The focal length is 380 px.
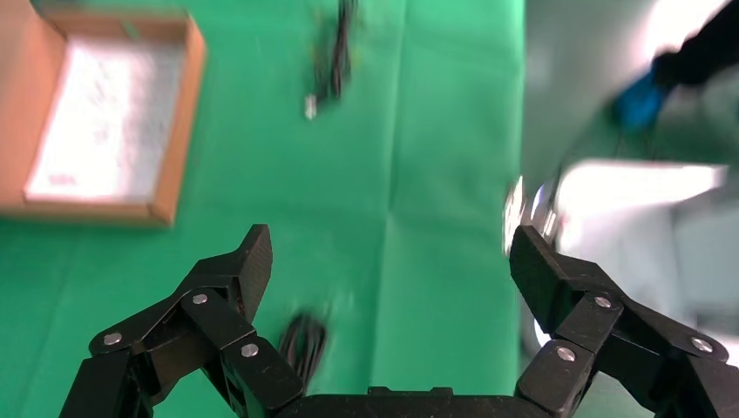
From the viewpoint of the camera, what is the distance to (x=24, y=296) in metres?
0.384

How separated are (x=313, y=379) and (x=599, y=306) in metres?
0.325

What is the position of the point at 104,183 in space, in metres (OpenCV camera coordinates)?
(-0.297, -0.034, 0.420)

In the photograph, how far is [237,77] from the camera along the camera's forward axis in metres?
0.463

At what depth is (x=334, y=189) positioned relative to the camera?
1.403 ft

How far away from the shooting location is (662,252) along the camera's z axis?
428 millimetres

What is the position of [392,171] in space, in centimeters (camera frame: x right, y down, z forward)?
(2.5, -4.9, 43.6)

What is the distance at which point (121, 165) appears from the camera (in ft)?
1.399

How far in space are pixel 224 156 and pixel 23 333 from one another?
26.4 centimetres

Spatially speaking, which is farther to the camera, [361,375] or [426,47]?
[426,47]

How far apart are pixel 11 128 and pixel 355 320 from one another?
423mm

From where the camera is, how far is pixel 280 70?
0.468 metres

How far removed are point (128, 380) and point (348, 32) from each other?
48.8 centimetres

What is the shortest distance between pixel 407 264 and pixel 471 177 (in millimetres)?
127

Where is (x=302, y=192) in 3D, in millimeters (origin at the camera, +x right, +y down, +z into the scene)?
(-76, -23, 425)

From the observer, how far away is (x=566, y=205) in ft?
1.436

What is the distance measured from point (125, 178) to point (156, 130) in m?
0.065

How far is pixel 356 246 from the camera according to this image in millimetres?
410

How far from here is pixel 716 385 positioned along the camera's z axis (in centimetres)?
7.9
